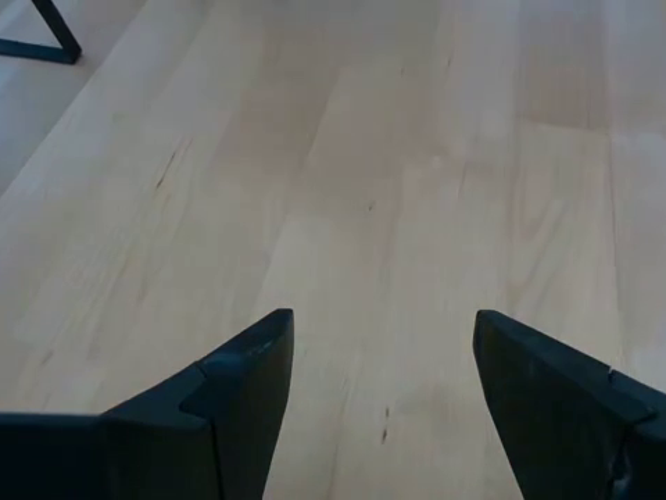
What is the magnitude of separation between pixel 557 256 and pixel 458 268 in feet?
0.138

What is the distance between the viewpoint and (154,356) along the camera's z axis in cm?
17.1

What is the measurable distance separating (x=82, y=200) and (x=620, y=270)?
0.239 metres

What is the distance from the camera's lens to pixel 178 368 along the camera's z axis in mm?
169

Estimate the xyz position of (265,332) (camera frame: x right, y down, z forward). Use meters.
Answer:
(-0.013, 0.017, 0.090)

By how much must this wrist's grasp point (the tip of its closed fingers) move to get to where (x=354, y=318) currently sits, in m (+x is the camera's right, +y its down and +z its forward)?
(-0.002, 0.007, 0.067)

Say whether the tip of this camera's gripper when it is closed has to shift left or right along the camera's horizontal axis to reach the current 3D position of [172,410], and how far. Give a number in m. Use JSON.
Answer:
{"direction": "left", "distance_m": 0.031}

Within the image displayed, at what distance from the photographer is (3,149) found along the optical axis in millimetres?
229

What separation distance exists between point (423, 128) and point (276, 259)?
0.330 ft

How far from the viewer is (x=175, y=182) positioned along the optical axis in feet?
0.703

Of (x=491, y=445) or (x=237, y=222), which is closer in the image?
(x=491, y=445)

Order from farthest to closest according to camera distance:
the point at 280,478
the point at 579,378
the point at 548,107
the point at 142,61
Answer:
1. the point at 142,61
2. the point at 548,107
3. the point at 280,478
4. the point at 579,378

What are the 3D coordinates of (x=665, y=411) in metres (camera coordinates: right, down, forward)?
(0.046, 0.023, 0.062)

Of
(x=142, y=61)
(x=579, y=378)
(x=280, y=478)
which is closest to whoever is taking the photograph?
(x=579, y=378)

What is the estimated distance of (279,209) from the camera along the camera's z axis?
8.03 inches

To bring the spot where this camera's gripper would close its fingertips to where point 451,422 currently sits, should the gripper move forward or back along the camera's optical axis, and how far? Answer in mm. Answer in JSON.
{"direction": "forward", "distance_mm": 46}

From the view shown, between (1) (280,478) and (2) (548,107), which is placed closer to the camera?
(1) (280,478)

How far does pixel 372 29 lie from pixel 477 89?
0.075 m

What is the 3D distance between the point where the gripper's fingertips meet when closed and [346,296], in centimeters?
7.2

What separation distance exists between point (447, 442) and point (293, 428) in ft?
0.174

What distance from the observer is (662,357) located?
0.535 ft

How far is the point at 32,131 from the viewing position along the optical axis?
235mm

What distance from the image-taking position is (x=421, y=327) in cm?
17.3

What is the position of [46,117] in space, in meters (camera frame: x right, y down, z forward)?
(-0.154, -0.071, 0.240)

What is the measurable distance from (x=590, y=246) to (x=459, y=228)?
0.054 meters

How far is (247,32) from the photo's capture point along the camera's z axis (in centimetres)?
26.9

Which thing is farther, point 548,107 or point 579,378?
point 548,107
